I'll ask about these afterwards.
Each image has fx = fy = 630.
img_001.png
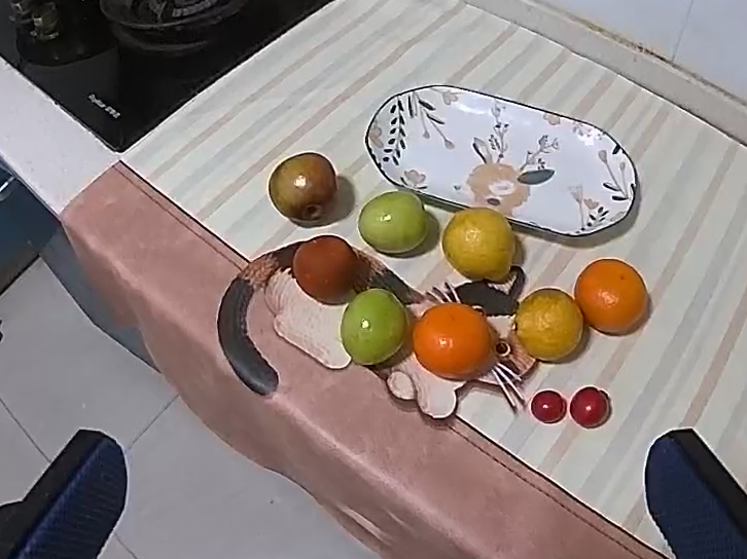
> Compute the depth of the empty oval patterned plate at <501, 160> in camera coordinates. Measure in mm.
Its depth is about 646 millimeters.
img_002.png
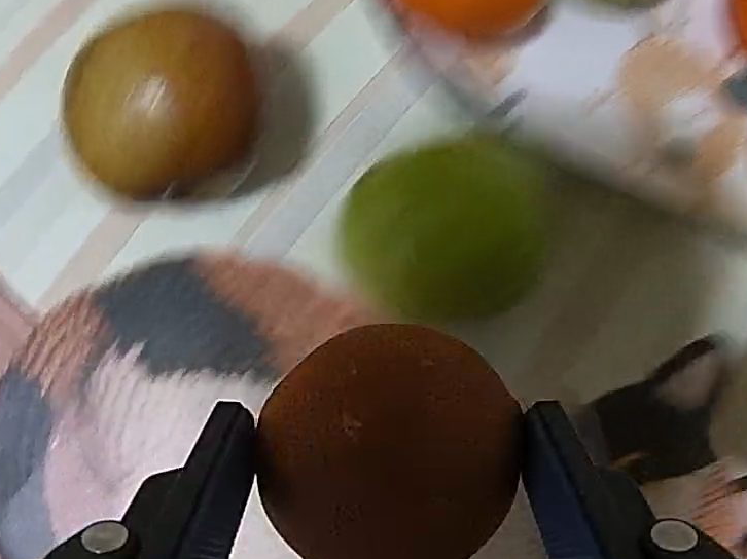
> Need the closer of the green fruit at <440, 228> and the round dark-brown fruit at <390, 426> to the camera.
The round dark-brown fruit, by the look of it.
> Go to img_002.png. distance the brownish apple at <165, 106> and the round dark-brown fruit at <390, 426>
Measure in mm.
Straight line: 102 millimeters.
